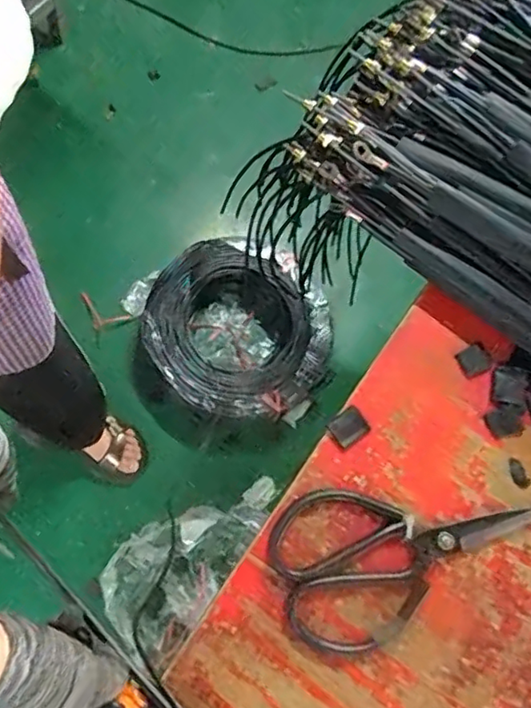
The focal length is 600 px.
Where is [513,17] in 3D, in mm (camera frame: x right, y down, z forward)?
(240, -331, 599)

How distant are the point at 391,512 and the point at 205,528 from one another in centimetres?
76.8

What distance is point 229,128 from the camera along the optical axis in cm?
155.1

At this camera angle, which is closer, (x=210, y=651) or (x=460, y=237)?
(x=210, y=651)

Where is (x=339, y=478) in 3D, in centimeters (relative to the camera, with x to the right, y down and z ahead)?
(5.7, 9.7, 48.5)

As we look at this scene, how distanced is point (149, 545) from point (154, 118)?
104.7 cm

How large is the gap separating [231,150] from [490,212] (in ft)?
3.719

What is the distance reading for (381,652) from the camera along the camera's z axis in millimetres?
450

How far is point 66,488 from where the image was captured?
114.5 cm

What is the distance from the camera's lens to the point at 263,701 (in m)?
0.432

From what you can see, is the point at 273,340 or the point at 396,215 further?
the point at 273,340

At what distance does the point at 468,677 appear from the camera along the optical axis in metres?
0.458

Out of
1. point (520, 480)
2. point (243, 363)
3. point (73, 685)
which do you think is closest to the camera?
point (73, 685)

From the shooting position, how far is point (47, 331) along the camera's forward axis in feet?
2.352

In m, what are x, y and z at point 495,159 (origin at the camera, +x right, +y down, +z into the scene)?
(0.202, -0.174, 0.546)

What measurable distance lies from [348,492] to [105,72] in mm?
1407

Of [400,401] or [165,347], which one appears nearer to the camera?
[400,401]

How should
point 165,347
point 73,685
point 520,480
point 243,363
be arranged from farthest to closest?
point 243,363 > point 165,347 > point 520,480 > point 73,685

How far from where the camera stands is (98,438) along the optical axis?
1118 mm

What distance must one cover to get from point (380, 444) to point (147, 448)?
0.780 meters

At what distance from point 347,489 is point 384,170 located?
26.7 cm

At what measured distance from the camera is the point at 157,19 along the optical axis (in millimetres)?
1561

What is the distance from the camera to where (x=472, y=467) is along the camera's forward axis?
19.82 inches
